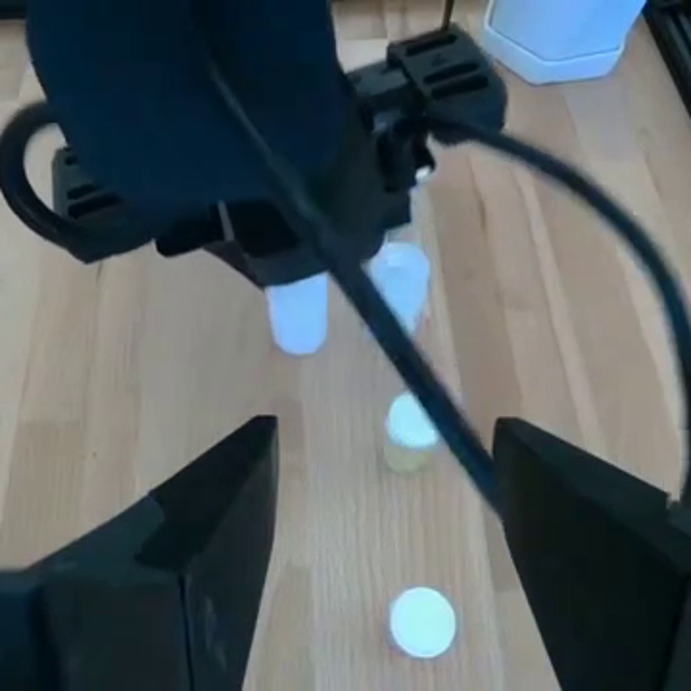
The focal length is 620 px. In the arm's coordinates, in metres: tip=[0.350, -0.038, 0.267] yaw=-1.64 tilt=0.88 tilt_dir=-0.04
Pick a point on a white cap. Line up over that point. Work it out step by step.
White cap: pixel (423, 613)
Spot straight below the gripper: (359, 609)
Gap right in the image ~ 0.025 m
Gap up in the image ~ -0.008 m
Image right, in the arm's axes = (cos(yaw), sin(yaw)) = (cos(-1.64), sin(-1.64)) = (-0.069, -0.998)
Image up, in the arm's axes = (-sin(yaw), cos(yaw)) = (0.998, -0.069)
Move = gap right * image right + gap up * image up = 0.025 * (-0.069, -0.998) + (-0.008) * (0.998, -0.069) = (-0.010, -0.024) m
New position = tip + move = (0.350, -0.038) + (-0.010, -0.024) = (0.340, -0.062) m
Length of the move = sqrt((-0.010)**2 + (-0.024)**2) = 0.026 m
Already lined up (within 0.02 m)? 0.026 >= 0.02, so no
